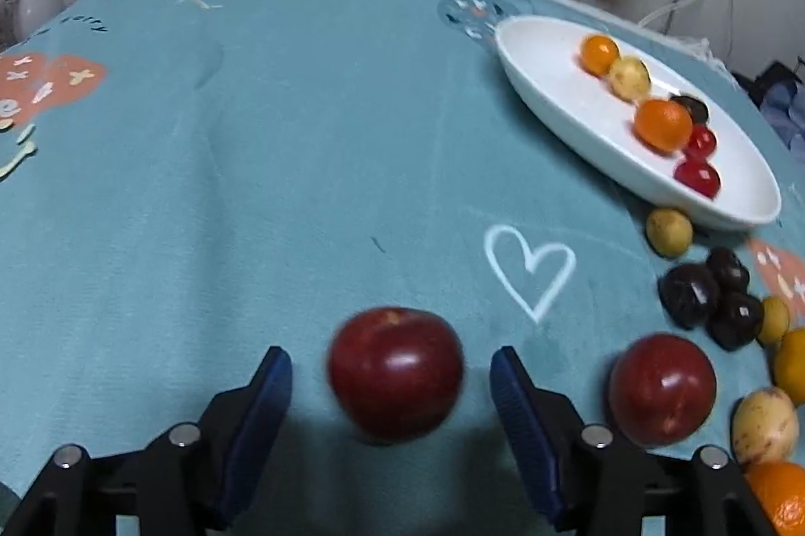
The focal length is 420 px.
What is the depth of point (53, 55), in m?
0.218
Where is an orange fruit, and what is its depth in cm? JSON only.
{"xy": [662, 124], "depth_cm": 23.7}
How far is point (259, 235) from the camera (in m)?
0.155
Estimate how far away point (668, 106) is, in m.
0.235
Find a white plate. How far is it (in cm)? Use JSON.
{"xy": [540, 49], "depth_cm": 30.5}
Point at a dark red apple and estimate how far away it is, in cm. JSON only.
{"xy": [395, 362], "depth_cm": 9.4}
